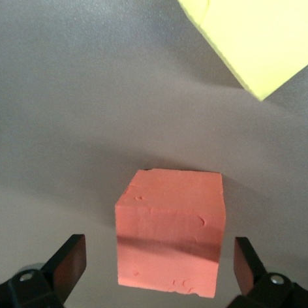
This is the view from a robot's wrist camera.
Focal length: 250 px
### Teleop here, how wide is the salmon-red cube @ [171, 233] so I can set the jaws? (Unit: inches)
2.4 inches

